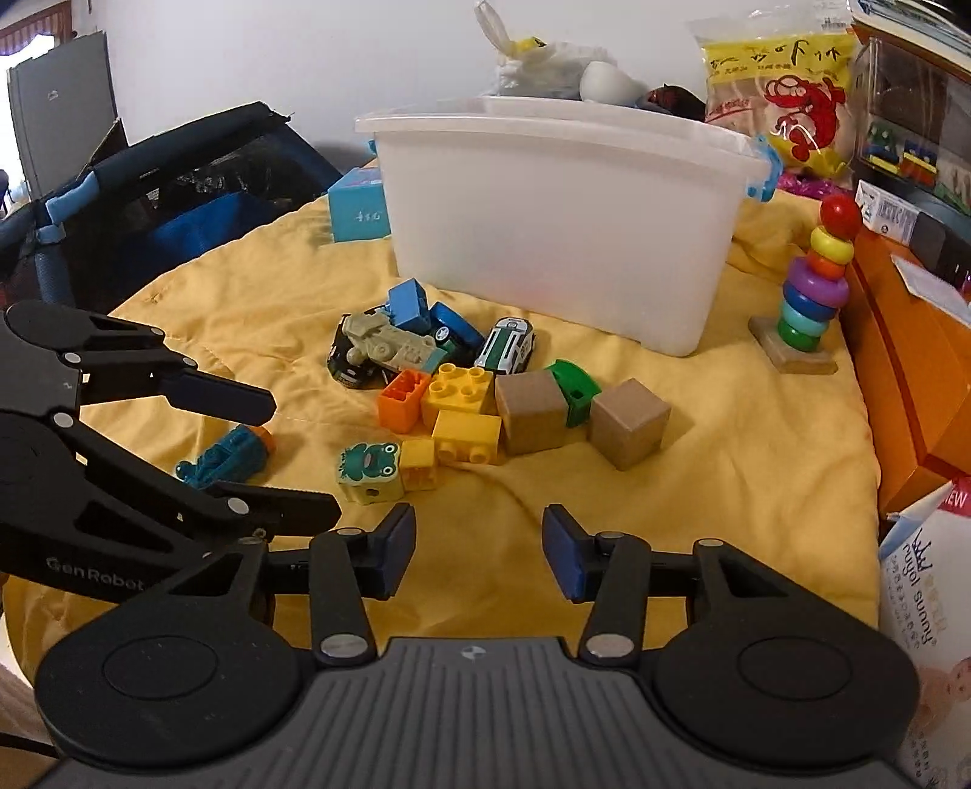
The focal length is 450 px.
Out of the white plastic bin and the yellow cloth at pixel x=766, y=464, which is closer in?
yellow cloth
